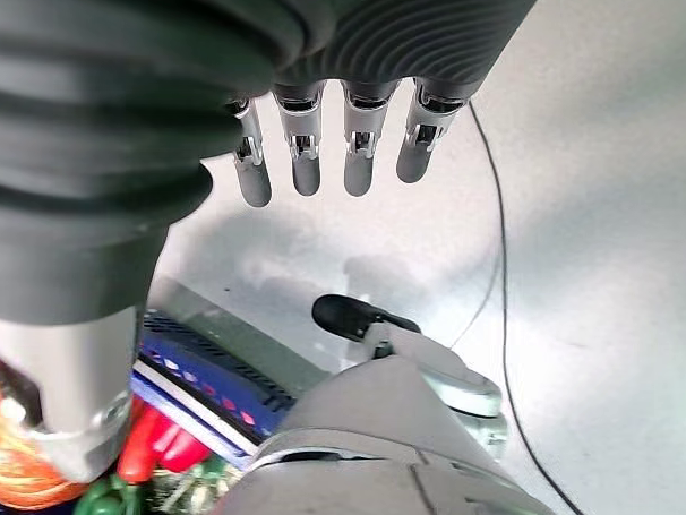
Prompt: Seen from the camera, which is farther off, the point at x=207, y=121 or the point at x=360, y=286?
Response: point at x=360, y=286

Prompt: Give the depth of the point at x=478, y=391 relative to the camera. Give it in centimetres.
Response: 29.0

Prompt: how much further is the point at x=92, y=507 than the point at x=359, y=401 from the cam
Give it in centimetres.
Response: 22.1

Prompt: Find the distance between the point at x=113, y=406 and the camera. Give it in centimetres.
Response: 7.4

